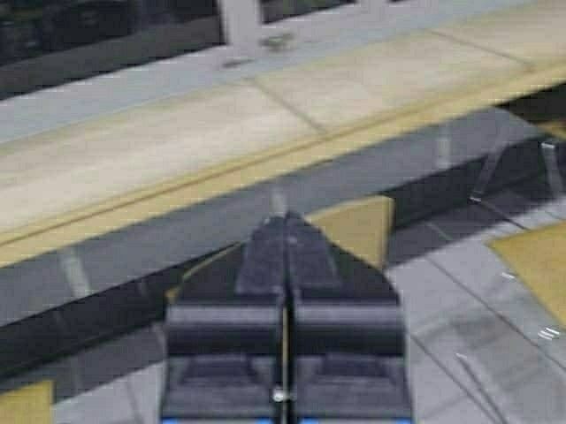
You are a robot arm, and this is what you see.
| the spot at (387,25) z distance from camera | 195.3 centimeters |
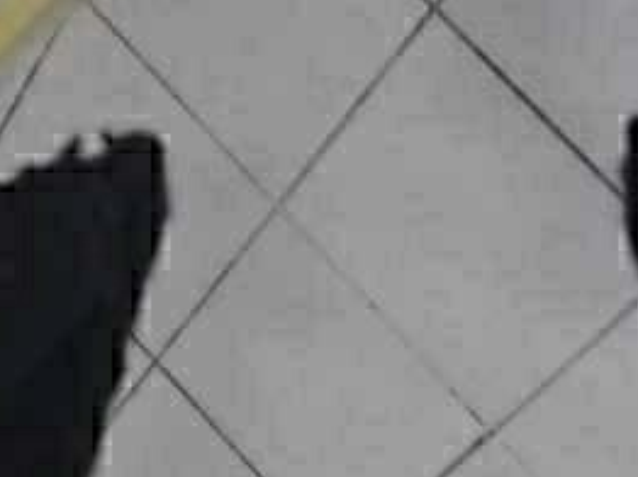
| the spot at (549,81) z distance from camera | 122.2 centimeters |
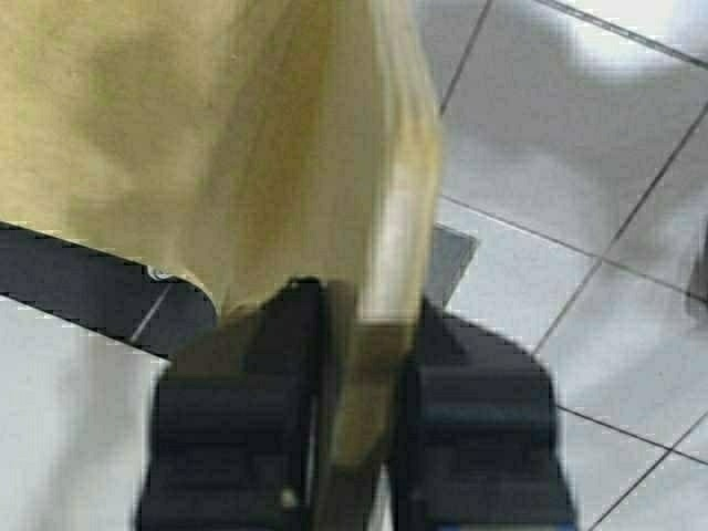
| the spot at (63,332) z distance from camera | 94.2 centimeters |
